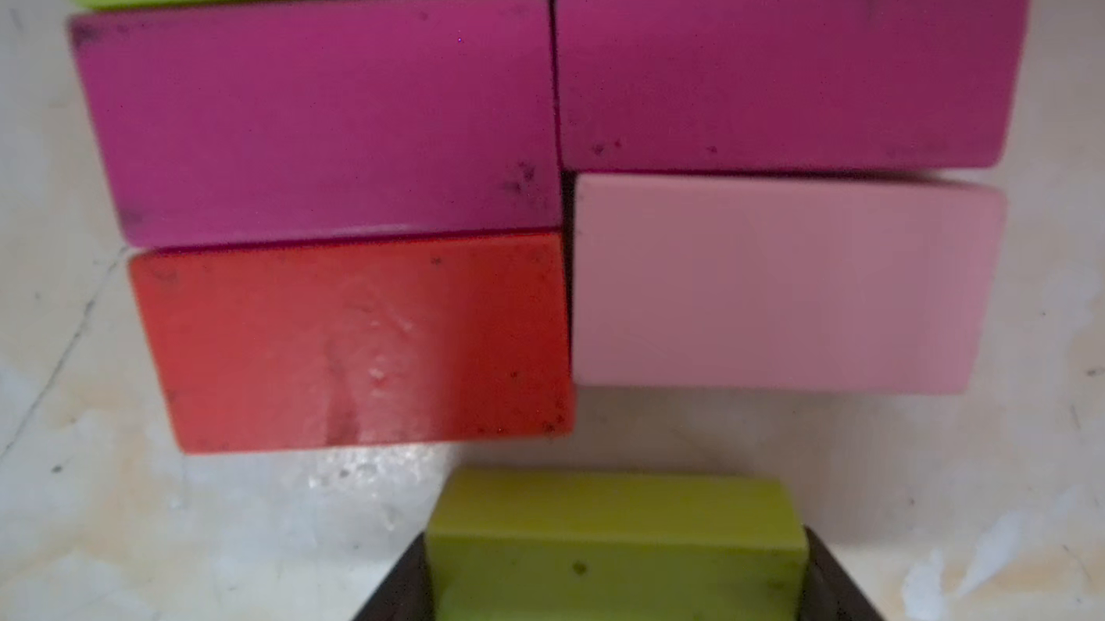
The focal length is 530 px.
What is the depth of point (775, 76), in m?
0.070
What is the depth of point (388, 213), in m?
0.072
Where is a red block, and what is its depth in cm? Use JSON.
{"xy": [353, 344], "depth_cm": 7.7}
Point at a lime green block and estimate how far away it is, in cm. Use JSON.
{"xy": [613, 579], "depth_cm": 8.5}
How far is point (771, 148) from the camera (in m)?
0.072
